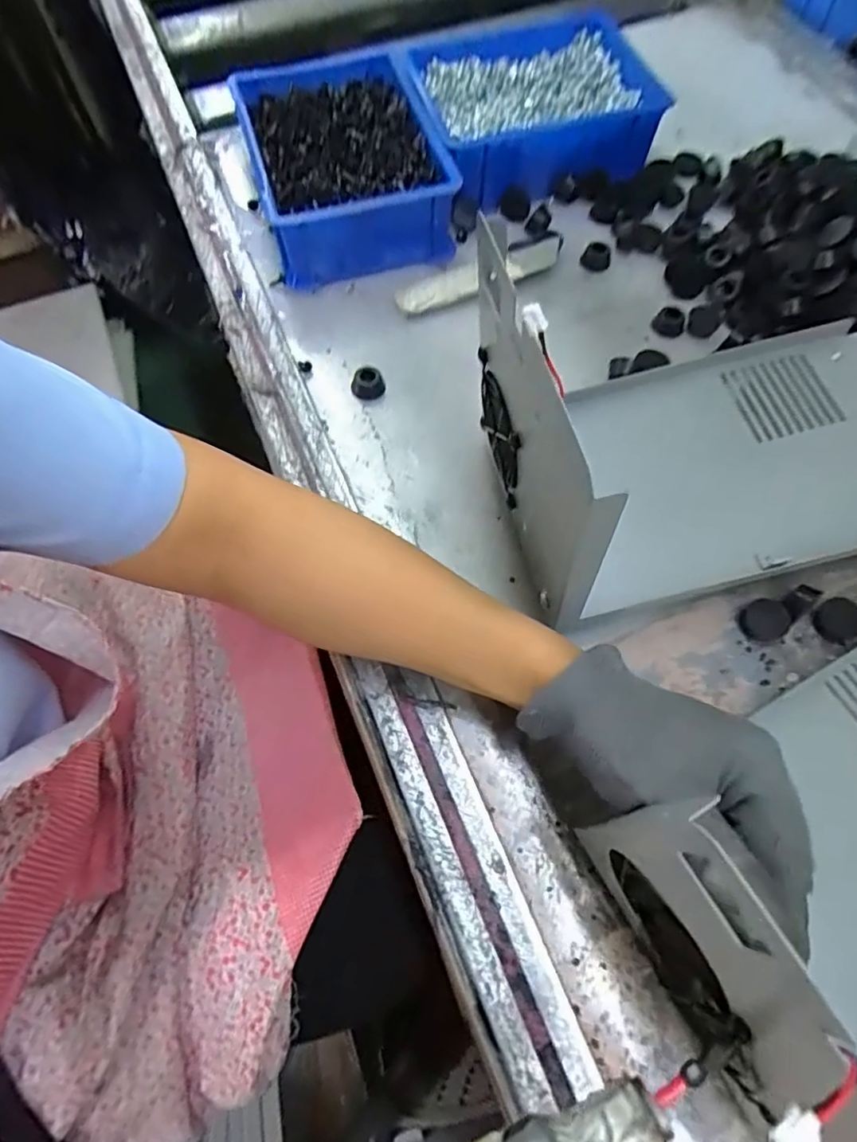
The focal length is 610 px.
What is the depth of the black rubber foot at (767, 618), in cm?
36.4
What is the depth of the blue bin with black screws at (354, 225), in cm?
50.5
